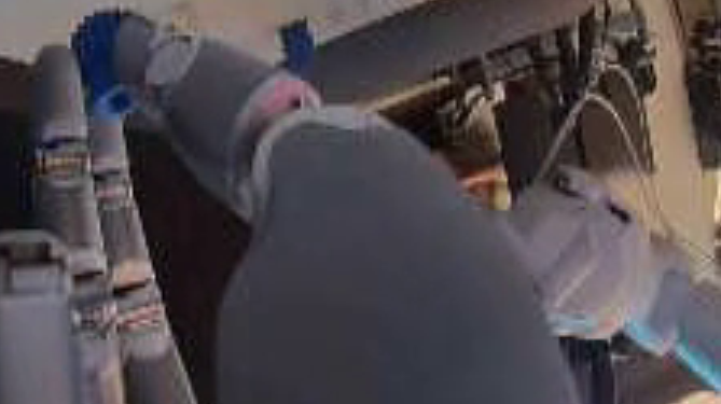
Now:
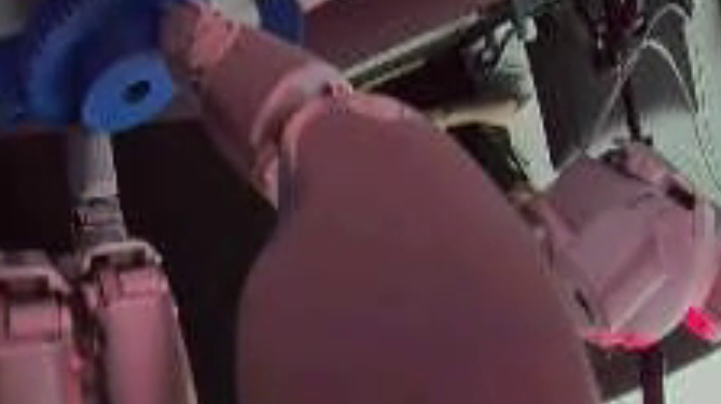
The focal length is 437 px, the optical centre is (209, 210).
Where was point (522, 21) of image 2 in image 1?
[490, 85]
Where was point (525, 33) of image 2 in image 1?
[493, 97]
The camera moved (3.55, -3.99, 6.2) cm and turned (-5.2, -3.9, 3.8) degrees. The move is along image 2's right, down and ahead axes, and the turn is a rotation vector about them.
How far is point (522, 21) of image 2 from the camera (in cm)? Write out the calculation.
In image 1: (490, 85)
Lens distortion: too large to triangulate
Depth ≈ 105.3 cm
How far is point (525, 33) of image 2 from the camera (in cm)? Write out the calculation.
In image 1: (493, 97)
Lens distortion: too large to triangulate
Depth ≈ 109.4 cm
